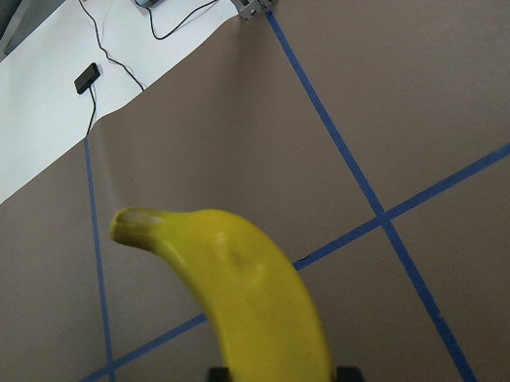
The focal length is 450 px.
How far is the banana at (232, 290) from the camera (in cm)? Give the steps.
Actual size: about 3.6 cm
Opposite edges: (206, 313), (280, 250)
Apparent size = sqrt((280 - 206)^2 + (313 - 250)^2) = 97 px
Distance = focal length * actual size / apparent size = 450 * 3.6 / 97 = 16.7 cm
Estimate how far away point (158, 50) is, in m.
0.981
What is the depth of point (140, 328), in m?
0.579
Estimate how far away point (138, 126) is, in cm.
73.7
